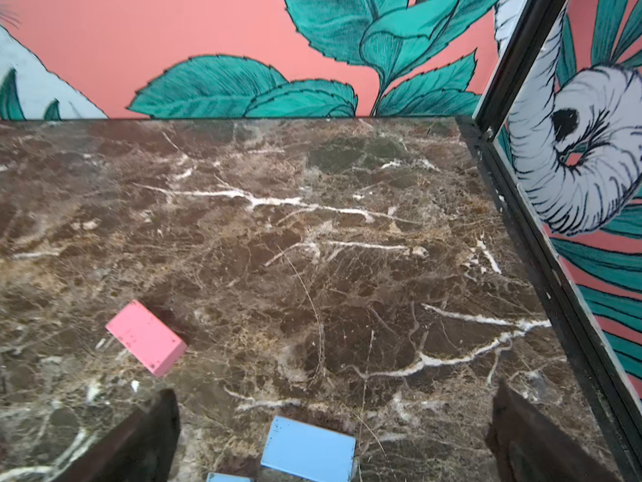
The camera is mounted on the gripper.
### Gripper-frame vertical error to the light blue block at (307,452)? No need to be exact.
Down: 14 centimetres

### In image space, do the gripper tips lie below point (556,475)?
No

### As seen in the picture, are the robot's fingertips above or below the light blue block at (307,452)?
Above

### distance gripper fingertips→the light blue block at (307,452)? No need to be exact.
About 15 centimetres

